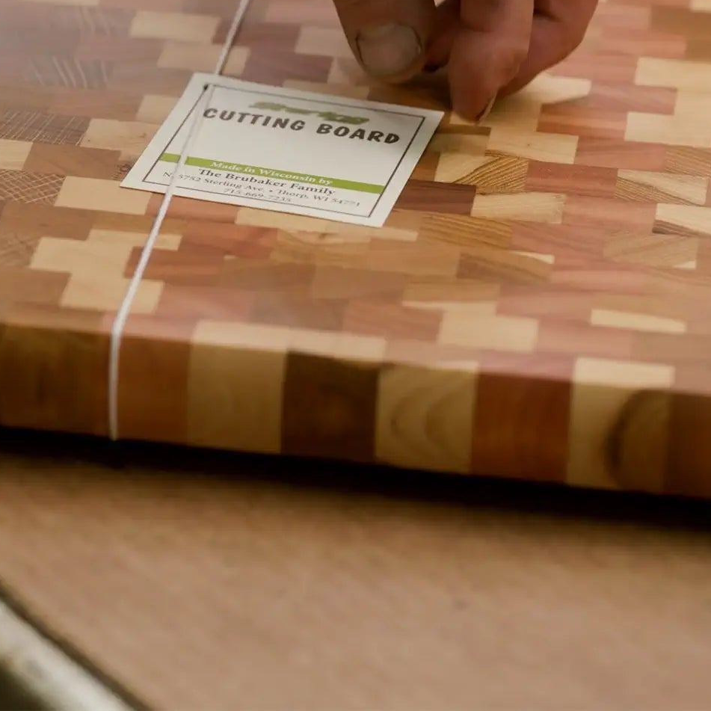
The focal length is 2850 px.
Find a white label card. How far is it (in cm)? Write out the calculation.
Pixel: (286, 149)
Edge pixels: (152, 145), (417, 156)
Size in the image = sqrt((417 - 152)**2 + (156 - 145)**2) = 265 px
Actual size ~ 8.4 cm
Distance = focal length * actual size / size in the image = 2850 * 8.4 / 265 = 90.3 cm
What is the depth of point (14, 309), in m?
0.823
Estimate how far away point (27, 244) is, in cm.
85.4
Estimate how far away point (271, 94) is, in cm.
94.0
